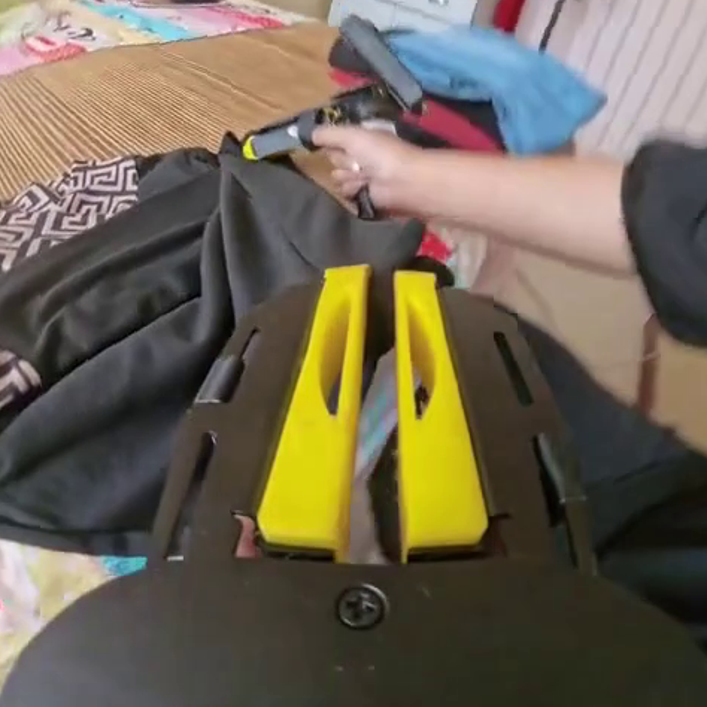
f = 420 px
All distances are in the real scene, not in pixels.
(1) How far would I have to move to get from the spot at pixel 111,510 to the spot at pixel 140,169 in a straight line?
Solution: 0.390 metres
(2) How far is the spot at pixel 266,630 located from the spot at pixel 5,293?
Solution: 0.371 metres
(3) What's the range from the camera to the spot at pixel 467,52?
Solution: 0.523 metres
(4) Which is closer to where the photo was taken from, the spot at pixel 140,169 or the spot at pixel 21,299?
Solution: the spot at pixel 21,299
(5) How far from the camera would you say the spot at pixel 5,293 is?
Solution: 0.281 metres
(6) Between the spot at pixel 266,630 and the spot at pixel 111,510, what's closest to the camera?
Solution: the spot at pixel 266,630
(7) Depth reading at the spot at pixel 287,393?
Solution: 0.087 metres
